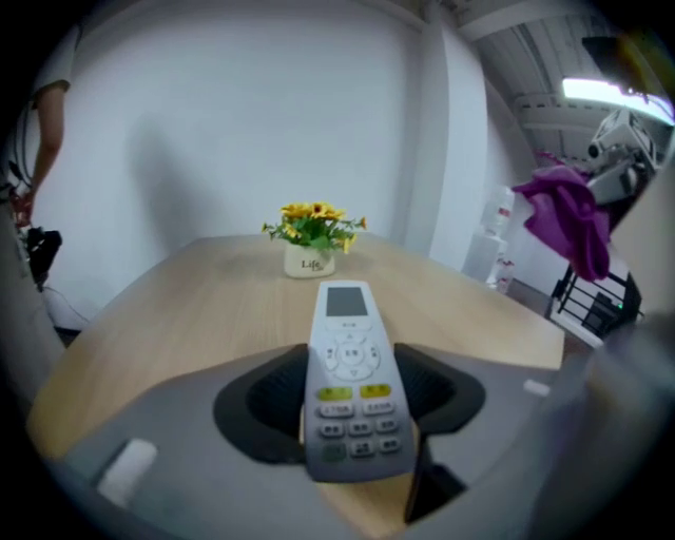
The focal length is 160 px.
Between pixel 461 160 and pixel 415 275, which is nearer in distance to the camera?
pixel 415 275

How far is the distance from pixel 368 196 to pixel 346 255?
538mm

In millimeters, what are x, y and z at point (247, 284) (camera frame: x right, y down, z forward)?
(-204, 38, 320)

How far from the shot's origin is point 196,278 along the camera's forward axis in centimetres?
32.1

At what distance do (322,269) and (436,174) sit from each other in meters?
0.916

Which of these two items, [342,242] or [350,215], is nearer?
[342,242]

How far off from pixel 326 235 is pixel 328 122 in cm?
73.9

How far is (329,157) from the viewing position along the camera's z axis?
719mm

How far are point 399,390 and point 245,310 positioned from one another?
0.832 feet

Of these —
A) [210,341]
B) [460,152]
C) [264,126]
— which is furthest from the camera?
[460,152]

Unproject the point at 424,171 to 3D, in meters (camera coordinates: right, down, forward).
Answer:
(0.526, -0.597, 0.838)

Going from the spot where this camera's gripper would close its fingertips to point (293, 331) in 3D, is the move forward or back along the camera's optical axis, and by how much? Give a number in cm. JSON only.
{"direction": "forward", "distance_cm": 9.7}

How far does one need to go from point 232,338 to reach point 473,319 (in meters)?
0.388

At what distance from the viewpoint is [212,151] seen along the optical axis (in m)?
0.509

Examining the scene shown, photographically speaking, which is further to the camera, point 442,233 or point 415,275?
point 442,233

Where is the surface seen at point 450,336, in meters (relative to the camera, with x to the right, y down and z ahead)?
(0.164, 0.104, 0.197)

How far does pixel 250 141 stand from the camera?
560 mm

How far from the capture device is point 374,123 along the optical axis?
2.333ft

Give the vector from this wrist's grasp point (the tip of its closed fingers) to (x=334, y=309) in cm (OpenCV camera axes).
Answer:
(-1.2, -1.8, 1.9)

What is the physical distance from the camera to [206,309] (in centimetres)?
22.9

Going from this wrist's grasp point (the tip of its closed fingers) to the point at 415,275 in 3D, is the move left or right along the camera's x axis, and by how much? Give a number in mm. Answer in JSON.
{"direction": "right", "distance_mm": 189}

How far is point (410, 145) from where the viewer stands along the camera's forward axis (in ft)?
2.718

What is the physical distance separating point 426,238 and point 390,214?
0.893 feet

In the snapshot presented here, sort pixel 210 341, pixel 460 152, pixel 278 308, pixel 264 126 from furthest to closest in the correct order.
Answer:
pixel 460 152 > pixel 264 126 > pixel 278 308 > pixel 210 341

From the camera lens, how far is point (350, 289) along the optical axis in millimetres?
151

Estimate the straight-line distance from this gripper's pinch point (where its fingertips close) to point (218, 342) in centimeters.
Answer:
18.8

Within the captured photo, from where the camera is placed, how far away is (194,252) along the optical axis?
483mm
